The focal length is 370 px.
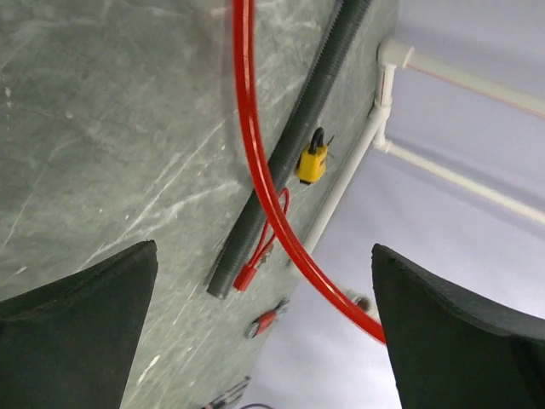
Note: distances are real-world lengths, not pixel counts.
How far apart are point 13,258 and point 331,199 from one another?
0.598 meters

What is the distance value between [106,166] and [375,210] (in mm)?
891

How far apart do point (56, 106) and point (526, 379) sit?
0.564 ft

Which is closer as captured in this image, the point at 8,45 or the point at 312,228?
the point at 8,45

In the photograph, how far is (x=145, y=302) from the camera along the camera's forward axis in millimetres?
136

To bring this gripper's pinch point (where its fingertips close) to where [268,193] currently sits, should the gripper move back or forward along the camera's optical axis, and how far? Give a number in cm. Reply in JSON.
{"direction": "forward", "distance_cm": 10.3}

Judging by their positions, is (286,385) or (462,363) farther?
(286,385)

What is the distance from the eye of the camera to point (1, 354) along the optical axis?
2.60 inches

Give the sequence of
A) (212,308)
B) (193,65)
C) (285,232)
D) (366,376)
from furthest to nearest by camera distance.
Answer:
(366,376) → (212,308) → (285,232) → (193,65)

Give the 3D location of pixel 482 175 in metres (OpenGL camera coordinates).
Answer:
(0.507, 0.069, -0.873)

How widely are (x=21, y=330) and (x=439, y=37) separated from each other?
2.193ft

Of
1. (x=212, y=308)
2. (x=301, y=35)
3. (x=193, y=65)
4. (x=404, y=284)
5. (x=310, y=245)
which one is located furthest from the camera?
(x=310, y=245)

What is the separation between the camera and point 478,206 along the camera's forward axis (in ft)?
3.105

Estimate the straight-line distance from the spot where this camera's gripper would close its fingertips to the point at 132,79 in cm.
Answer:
10.5

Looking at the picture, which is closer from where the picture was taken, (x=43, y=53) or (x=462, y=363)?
(x=462, y=363)

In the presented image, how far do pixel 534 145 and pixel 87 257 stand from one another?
2.593 ft

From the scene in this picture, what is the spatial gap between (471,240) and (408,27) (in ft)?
1.918

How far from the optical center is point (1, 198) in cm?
14.7

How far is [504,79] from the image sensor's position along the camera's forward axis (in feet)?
1.933

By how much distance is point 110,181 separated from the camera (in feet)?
0.640

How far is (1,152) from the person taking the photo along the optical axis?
13.9cm

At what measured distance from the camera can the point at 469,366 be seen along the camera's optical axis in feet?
0.237

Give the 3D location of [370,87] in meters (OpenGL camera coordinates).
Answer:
(0.171, 0.205, -0.642)

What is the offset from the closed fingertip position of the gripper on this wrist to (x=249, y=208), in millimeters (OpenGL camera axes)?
(-20, 14, -226)

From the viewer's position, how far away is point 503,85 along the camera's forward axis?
0.501 meters

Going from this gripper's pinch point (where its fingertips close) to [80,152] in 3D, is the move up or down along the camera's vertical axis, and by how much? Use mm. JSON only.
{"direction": "up", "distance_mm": 43}

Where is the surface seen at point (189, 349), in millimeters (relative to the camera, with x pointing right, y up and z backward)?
(-97, -170, -429)
